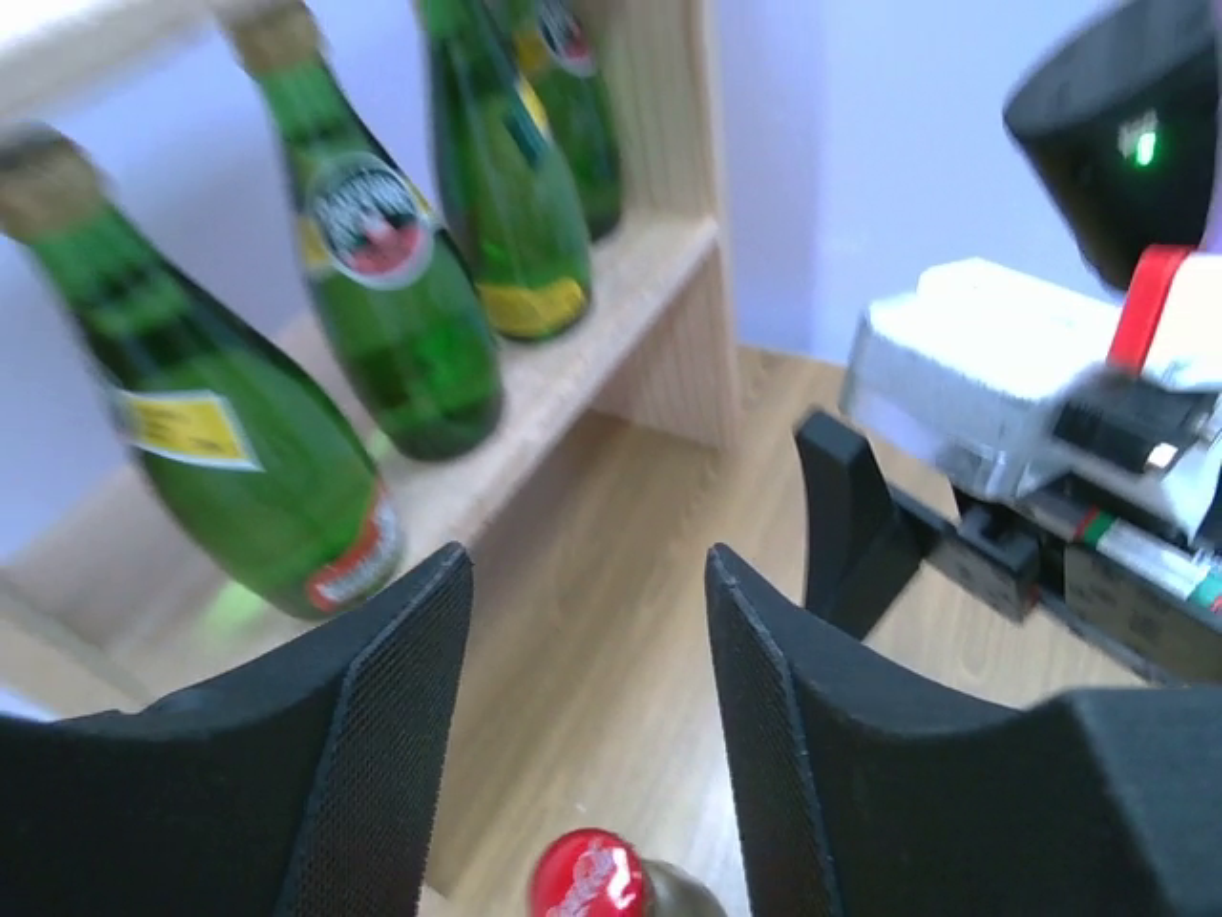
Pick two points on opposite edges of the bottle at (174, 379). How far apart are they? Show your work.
Physical span ≈ 4.9 cm
Edge pixels: (120, 434), (236, 317)
Apparent span = √((236 - 120)² + (434 - 317)²) = 165 px
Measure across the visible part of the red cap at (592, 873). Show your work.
Physical span ≈ 2.4 cm
Edge pixels: (535, 873), (642, 873)
Apparent span = 642 - 535 = 107 px
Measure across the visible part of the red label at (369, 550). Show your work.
Physical span ≈ 4.5 cm
Edge pixels: (322, 610), (396, 517)
Apparent span = √((396 - 322)² + (610 - 517)²) = 119 px
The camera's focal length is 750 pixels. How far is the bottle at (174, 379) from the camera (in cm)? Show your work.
Distance from the camera = focal length × physical span / apparent span = 750 × 4.9 / 165 = 22.3 cm
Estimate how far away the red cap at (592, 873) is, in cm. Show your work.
Distance from the camera = focal length × physical span / apparent span = 750 × 2.4 / 107 = 16.8 cm
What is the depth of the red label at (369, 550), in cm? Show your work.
Distance from the camera = focal length × physical span / apparent span = 750 × 4.5 / 119 = 28.4 cm
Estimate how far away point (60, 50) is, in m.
0.158
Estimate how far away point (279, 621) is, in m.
0.307
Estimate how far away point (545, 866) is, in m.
0.169
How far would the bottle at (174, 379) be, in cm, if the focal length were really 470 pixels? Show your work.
Distance from the camera = focal length × physical span / apparent span = 470 × 4.9 / 165 = 14.0 cm
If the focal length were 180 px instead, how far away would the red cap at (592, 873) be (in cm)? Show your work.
Distance from the camera = focal length × physical span / apparent span = 180 × 2.4 / 107 = 4.0 cm
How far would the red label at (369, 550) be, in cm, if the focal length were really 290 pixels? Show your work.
Distance from the camera = focal length × physical span / apparent span = 290 × 4.5 / 119 = 11.0 cm
